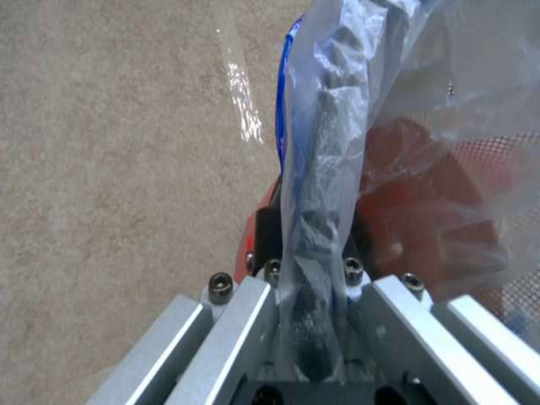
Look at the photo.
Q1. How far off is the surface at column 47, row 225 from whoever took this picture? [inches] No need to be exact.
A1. 15 inches

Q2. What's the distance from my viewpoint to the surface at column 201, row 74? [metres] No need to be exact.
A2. 0.49 metres

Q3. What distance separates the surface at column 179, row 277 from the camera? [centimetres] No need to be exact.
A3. 39 centimetres

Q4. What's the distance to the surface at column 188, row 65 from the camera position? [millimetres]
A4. 493 millimetres

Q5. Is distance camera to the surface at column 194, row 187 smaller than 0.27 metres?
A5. no

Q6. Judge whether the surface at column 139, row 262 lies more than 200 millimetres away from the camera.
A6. yes

